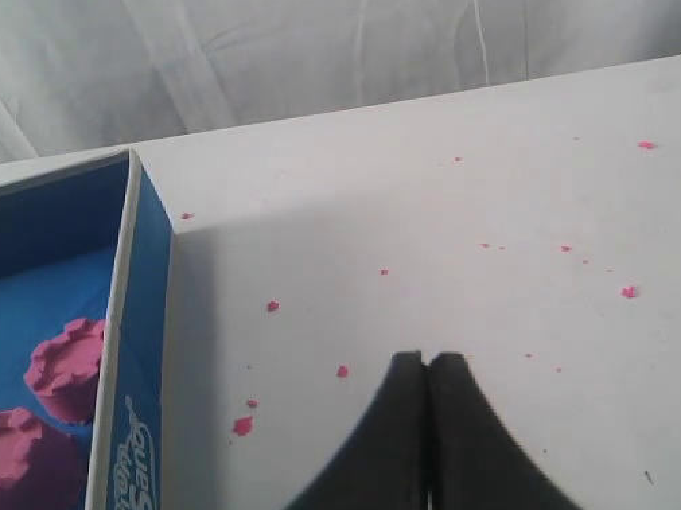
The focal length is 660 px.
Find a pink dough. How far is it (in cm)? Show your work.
Position in the image: (61, 376)
Edge pixels: (56, 417), (68, 323)
Apparent size = sqrt((68 - 56)^2 + (417 - 323)^2) = 95 px
Physical size ≈ 6.4 cm
Depth = focal length * physical size / apparent size = 660 * 6.4 / 95 = 44.5 cm
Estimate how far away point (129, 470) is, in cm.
33.6
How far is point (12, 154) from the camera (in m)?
0.837
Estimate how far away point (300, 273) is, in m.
0.517
